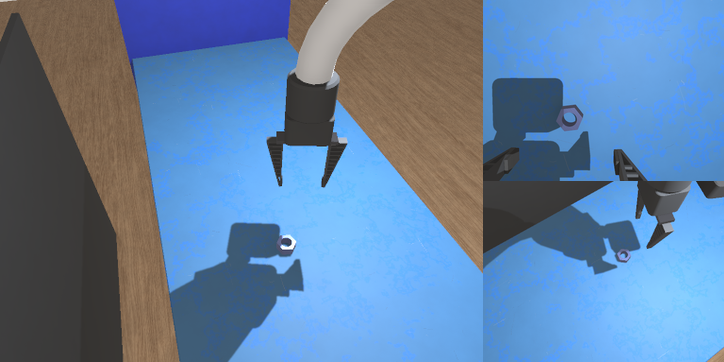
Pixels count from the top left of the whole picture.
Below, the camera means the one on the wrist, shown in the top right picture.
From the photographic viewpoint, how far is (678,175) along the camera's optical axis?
1.011 ft

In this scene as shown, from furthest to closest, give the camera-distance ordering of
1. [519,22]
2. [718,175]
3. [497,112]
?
[718,175] > [497,112] > [519,22]

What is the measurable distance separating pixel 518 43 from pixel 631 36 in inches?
6.06

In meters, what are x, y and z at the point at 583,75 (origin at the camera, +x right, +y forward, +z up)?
(-0.029, 0.271, 0.021)

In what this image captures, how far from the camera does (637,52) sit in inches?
10.57

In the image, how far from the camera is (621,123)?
28.7 centimetres

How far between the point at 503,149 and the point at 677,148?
0.872 feet

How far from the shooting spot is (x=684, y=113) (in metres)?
0.289

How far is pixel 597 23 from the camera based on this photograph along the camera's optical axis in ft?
0.849

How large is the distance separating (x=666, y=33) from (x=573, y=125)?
182 millimetres

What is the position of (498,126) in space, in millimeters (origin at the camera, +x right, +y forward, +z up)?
(-153, 278, -52)

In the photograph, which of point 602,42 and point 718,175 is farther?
point 718,175

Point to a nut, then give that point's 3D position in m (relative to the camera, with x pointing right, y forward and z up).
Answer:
(567, 124), at (-0.052, 0.273, -0.048)

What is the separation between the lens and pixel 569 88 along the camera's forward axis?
0.897 feet

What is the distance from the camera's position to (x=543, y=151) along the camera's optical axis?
28.9 cm

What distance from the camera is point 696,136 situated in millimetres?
297

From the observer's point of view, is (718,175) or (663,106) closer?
(663,106)

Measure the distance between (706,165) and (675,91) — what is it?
0.444ft
